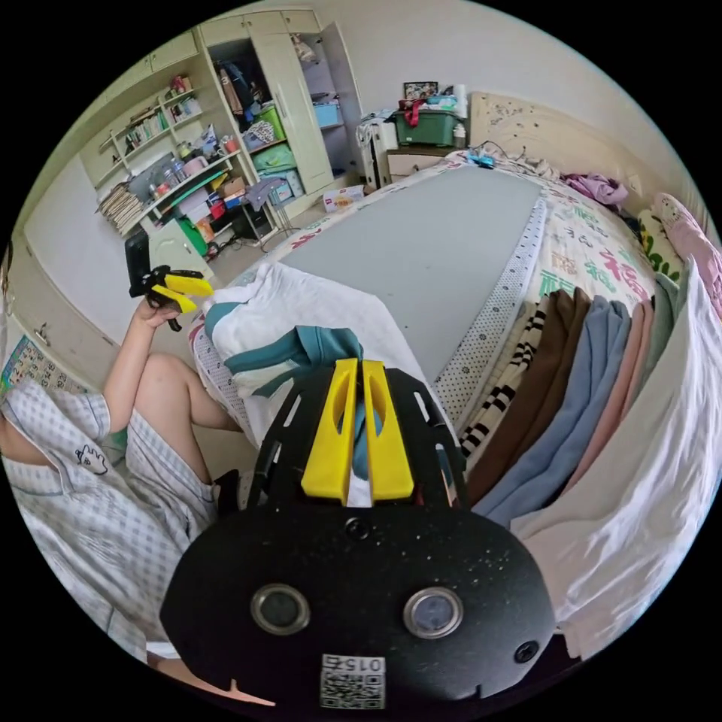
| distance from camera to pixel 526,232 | 18.8 inches. |
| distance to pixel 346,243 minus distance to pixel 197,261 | -52.0 inches. |
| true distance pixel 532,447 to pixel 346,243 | 24.7 inches. |
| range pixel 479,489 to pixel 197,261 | 116.6 inches. |
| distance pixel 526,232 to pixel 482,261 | 12.3 inches. |
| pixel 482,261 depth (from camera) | 16.8 inches. |
